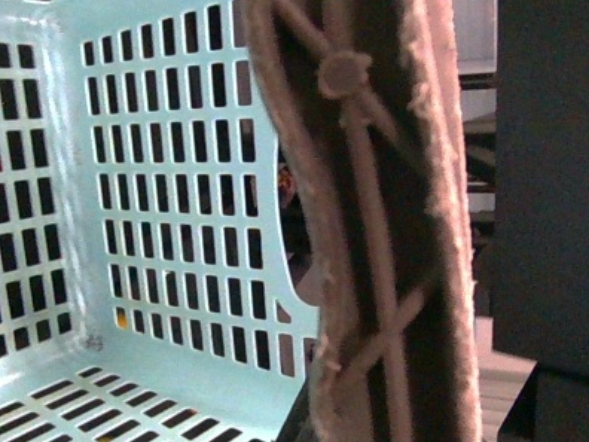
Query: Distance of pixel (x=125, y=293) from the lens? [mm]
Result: 360 millimeters
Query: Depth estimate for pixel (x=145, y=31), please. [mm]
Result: 320 millimeters
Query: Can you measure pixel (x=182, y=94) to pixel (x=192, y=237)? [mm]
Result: 76 millimeters
